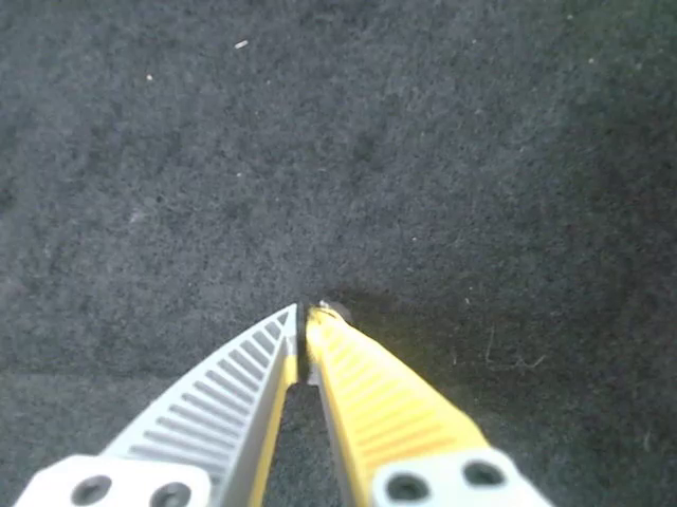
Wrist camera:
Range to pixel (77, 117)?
12.4 cm
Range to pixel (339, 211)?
12.4 cm
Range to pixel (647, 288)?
12.5 cm
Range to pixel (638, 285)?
12.4 cm
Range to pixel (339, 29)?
11.7 cm
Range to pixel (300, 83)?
11.9 cm
